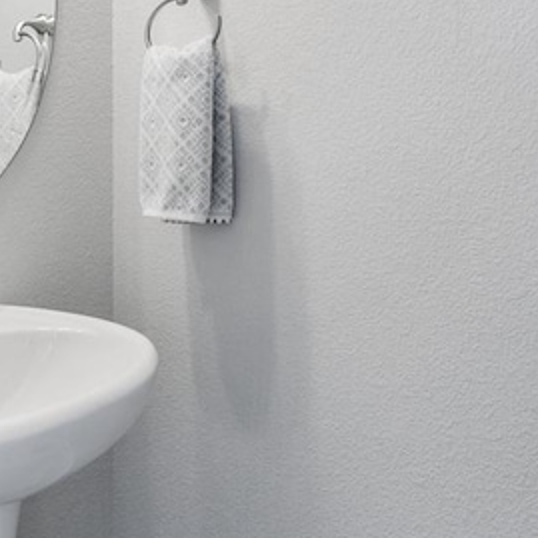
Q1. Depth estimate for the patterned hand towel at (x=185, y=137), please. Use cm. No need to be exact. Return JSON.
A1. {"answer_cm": 128}

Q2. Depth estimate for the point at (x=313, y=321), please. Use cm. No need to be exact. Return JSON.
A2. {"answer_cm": 123}

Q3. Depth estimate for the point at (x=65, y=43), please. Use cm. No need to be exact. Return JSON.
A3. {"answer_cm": 149}

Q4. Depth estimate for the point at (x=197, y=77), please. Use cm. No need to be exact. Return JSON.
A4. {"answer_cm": 129}

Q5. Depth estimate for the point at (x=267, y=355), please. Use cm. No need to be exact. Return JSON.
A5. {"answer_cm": 129}

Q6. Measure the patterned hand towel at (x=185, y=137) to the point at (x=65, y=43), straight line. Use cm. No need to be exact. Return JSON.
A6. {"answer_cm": 35}

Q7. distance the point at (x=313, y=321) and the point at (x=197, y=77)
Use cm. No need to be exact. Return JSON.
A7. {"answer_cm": 42}

